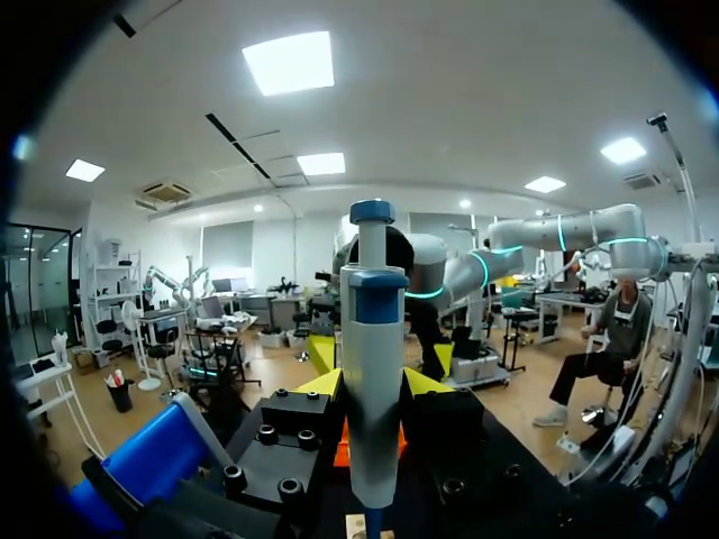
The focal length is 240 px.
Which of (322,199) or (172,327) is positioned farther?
(322,199)

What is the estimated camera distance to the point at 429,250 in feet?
1.30

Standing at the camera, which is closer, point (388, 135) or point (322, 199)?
point (388, 135)

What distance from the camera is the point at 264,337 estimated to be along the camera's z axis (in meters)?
3.49

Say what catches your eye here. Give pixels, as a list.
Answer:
- pipette [373,338]

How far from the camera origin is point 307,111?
1.71 m

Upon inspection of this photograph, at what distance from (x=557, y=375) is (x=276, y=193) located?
4710 millimetres

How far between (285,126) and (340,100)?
64.9 centimetres

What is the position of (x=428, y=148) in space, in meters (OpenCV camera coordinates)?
(0.711, -1.638, 2.560)

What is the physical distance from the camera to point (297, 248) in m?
5.23

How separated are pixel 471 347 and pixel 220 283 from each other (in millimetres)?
5422

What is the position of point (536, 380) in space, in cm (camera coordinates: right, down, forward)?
(176.5, 105.4, 193.6)

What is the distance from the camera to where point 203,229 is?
5144mm

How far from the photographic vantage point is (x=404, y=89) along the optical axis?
4.836 ft

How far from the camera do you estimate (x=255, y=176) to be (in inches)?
117.84

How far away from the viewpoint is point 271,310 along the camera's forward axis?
3971 millimetres

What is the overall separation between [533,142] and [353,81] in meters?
2.14

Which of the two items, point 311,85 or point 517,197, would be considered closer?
point 311,85
